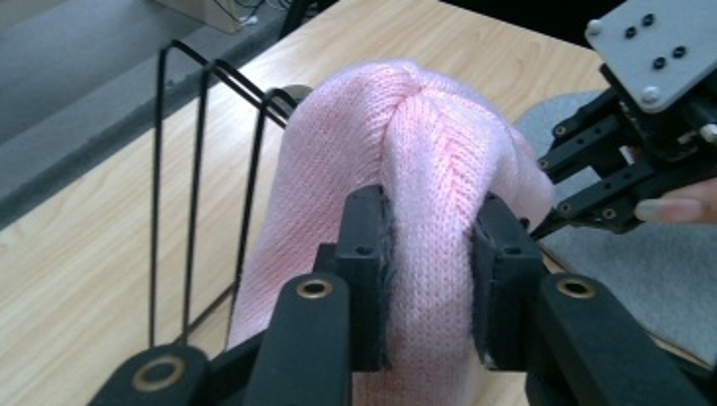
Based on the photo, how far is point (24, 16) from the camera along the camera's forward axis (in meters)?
1.080

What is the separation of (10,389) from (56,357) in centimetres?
2.6

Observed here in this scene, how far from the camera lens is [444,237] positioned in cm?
8.6

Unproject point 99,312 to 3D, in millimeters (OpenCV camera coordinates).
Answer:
(-176, 74, 297)

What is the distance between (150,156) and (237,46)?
127.5 centimetres

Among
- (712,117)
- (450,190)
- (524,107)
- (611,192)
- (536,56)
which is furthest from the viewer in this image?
(536,56)

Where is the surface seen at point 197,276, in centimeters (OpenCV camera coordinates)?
(-11.4, 5.3, 31.0)

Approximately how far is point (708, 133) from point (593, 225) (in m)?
0.078

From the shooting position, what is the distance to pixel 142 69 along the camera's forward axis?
1457mm

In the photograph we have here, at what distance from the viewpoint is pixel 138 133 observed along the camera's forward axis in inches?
50.13

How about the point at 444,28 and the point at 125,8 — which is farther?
the point at 125,8

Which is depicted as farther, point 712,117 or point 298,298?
point 712,117

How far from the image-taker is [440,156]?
9.4cm

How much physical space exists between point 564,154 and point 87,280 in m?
0.329

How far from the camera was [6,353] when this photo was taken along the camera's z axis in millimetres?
284

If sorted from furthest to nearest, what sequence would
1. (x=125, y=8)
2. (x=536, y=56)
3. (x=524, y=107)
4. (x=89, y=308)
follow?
(x=125, y=8), (x=536, y=56), (x=524, y=107), (x=89, y=308)

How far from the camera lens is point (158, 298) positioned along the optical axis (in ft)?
0.988

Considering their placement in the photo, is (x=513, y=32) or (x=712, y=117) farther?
(x=513, y=32)

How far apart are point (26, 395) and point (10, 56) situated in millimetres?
1743

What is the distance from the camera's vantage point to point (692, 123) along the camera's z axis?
0.165 m

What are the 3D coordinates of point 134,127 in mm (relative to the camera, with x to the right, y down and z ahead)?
(-662, -225, 1289)

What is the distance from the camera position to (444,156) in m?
0.094

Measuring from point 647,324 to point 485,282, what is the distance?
9.91 inches
